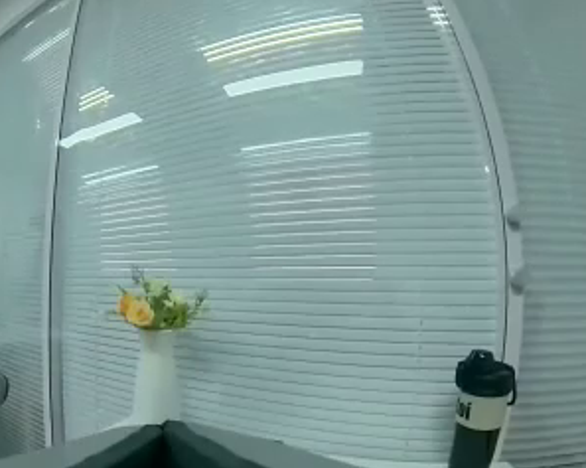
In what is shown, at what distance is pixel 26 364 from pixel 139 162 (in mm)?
727

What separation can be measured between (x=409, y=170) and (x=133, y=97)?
694mm

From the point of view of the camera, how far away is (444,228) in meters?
0.575

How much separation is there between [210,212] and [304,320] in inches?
11.72

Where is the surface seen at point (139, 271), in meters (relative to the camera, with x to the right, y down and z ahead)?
(-0.301, 0.072, 0.535)

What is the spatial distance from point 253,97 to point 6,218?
0.904 meters

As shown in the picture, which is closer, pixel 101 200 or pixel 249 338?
pixel 249 338

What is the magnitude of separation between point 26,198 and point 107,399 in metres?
0.708

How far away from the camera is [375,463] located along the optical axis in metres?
0.488

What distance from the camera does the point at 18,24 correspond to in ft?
2.999

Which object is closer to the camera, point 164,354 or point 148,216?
point 164,354

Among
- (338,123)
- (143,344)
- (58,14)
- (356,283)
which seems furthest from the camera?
(58,14)

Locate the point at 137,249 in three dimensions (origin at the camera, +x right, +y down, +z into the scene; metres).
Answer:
(-0.361, 0.032, 0.637)

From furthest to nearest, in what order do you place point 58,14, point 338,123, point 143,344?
point 58,14 > point 338,123 > point 143,344

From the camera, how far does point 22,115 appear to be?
77.8 cm

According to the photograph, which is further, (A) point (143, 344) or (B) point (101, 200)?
(B) point (101, 200)

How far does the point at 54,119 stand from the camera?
734 mm

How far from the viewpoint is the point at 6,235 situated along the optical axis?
2.277 feet

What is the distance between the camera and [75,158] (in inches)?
27.79

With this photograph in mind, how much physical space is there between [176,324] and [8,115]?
114.6 centimetres

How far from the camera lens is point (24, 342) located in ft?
2.031

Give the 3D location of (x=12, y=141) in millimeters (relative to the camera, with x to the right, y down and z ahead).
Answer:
(-982, -398, 764)

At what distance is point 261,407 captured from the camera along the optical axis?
1.794 ft
